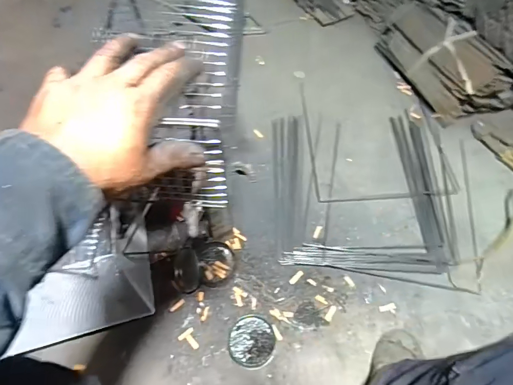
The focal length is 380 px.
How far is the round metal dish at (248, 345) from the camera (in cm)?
78.0
